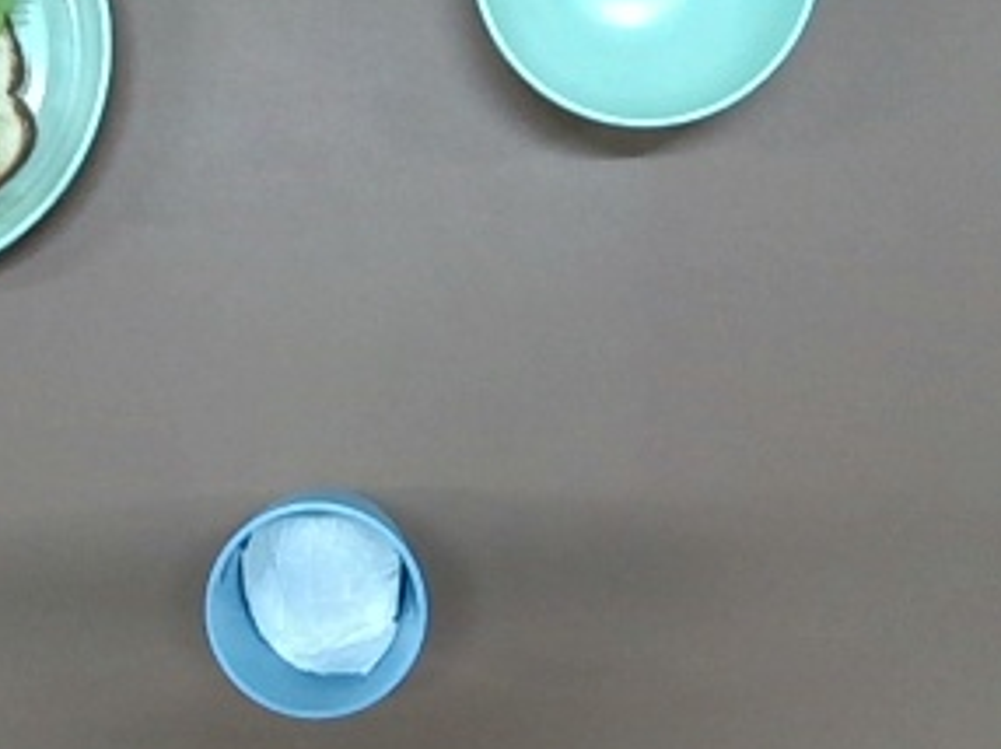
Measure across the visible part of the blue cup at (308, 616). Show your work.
Actual span: about 8.9 cm
Edges: (238, 686), (397, 528)
Apparent span = sqrt((397 - 238)^2 + (686 - 528)^2) = 224 px
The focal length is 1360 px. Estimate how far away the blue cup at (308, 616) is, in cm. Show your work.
Depth = focal length * actual span / apparent span = 1360 * 8.9 / 224 = 54.0 cm
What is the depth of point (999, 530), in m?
0.590
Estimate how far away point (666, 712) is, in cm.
59.4
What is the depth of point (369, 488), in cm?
58.7
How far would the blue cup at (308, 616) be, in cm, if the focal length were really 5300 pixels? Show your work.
Depth = focal length * actual span / apparent span = 5300 * 8.9 / 224 = 210.6 cm
